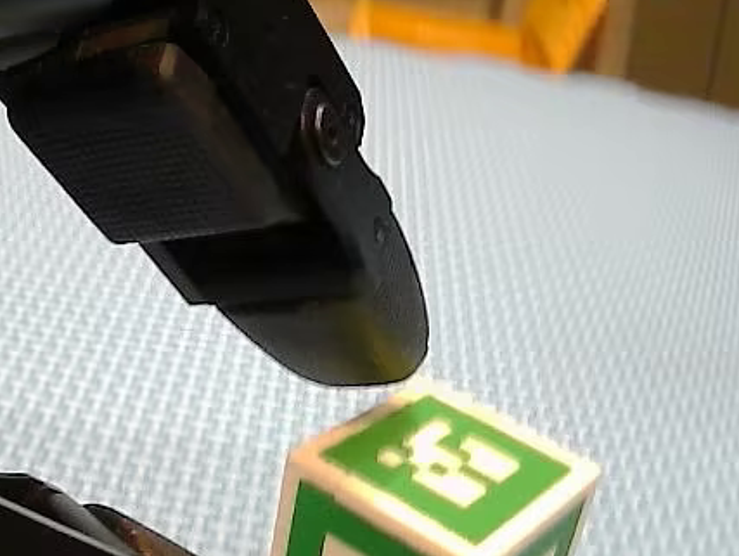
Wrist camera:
The point at (700, 316) nearer to the lens than the point at (350, 397)? Return a boolean.

False

If you measured straight from the point at (720, 326) to the point at (675, 416) with a ruler, what would you get in meters? Answer in a sentence.

The estimated distance from the point at (675, 416) to the point at (720, 326) is 0.062 meters.

What's the camera depth reading for the point at (708, 187) in meters? Answer in a sentence.

The point at (708, 187) has a depth from the camera of 0.426 meters.

Under 0.21 meters from the camera, the point at (483, 312)? Return a boolean.

False

please estimate depth for the point at (720, 326)
(Unit: meters) Answer in a sentence.

The point at (720, 326) is at a depth of 0.305 meters.

What's the 3D distance the point at (483, 312) to the point at (293, 437) in meters? Answer in a sentence.

Going straight from the point at (483, 312) to the point at (293, 437) covers 0.081 meters.

Depth of the point at (293, 437) from the viewer in meters? Answer in a sentence.

The camera sees the point at (293, 437) at a depth of 0.220 meters.

Depth of the point at (675, 416) from the viewer in meters? Answer in a sentence.

The image puts the point at (675, 416) at a depth of 0.253 meters.

